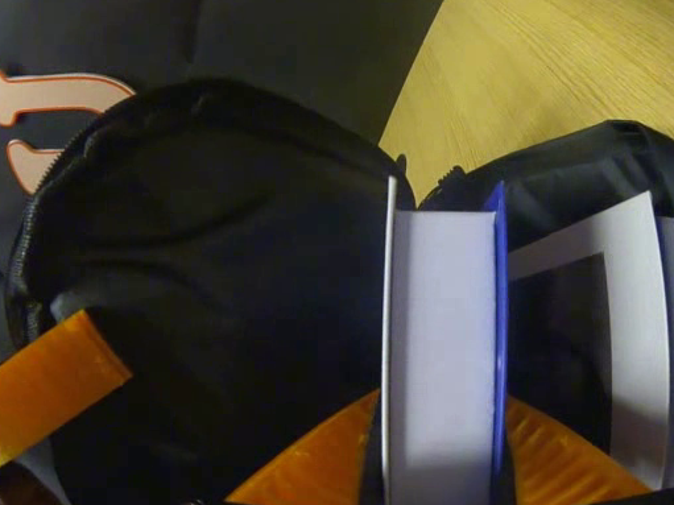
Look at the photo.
> does point [257, 3] sit closer to the lens than point [479, 492] does
No
> does point [424, 132] sit closer to the lens than point [480, 92] does
No
> does point [376, 92] sit closer to the lens than point [574, 435] does
No
> I'd like the distance from the camera to point [145, 85]. Use centimetres. Leave out the unit.
52.2
> Work out how far point [376, 92] is from point [480, 92]. Use centimetres. Leave out the unit.
28.8
